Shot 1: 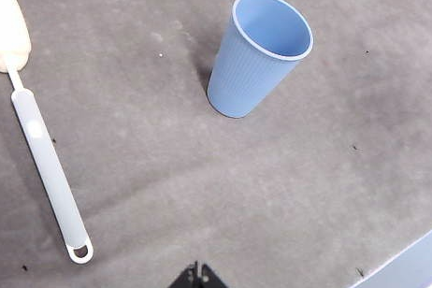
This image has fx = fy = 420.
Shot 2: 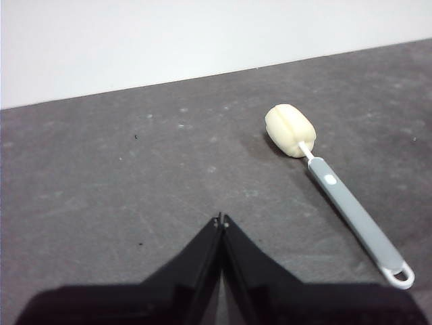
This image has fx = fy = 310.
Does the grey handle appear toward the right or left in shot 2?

right

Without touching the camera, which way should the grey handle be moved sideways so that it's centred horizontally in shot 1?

right

